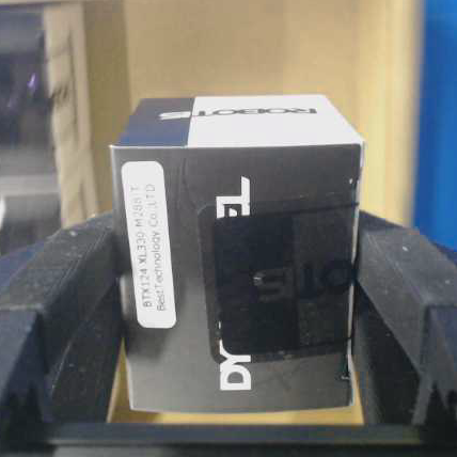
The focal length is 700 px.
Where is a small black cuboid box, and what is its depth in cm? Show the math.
Pixel: (237, 189)
Edge pixels: (121, 256), (353, 252)
Size in the image = √((353 - 121)² + (256 - 252)²) = 232 px
Physical size ≈ 4.4 cm
Distance from the camera = focal length · physical size / size in the image = 700 · 4.4 / 232 = 13.3 cm
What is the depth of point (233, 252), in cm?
13.2
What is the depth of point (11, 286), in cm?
9.9
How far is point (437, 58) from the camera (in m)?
0.272
